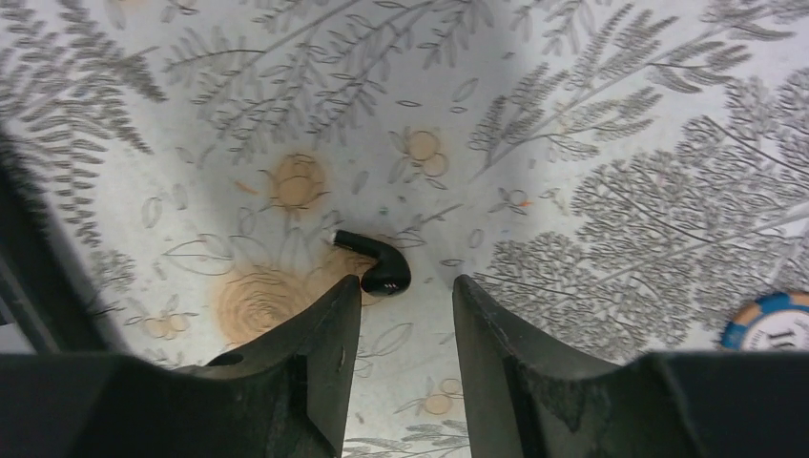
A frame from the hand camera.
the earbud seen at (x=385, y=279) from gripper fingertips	0.008 m
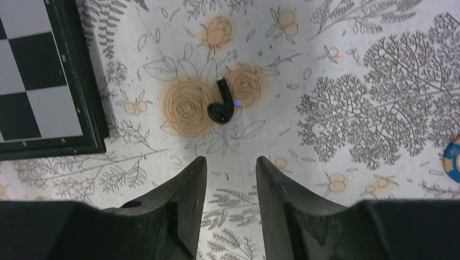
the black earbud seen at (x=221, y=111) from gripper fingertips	0.039 m
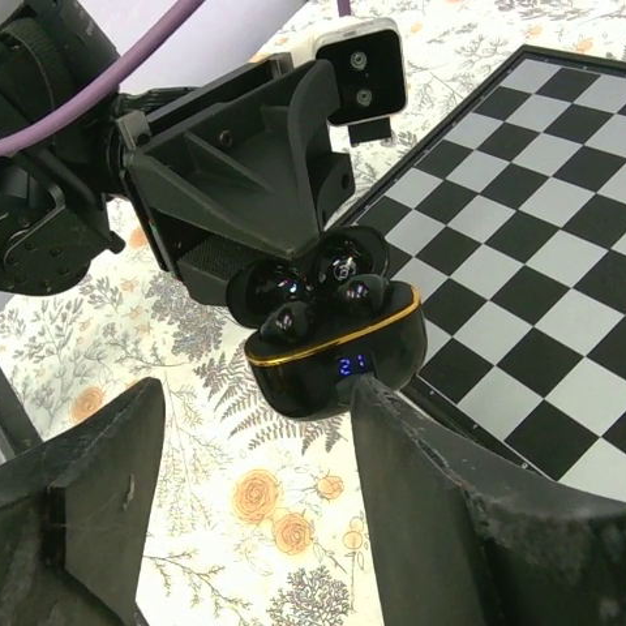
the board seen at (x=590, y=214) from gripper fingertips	0.335 m
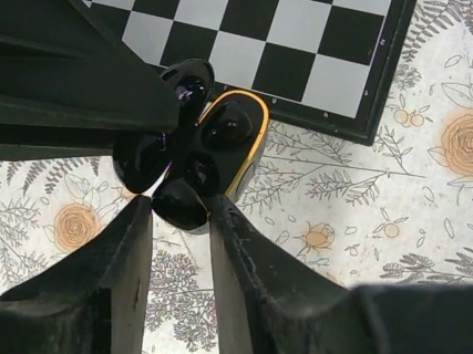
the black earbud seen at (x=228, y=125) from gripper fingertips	0.035 m
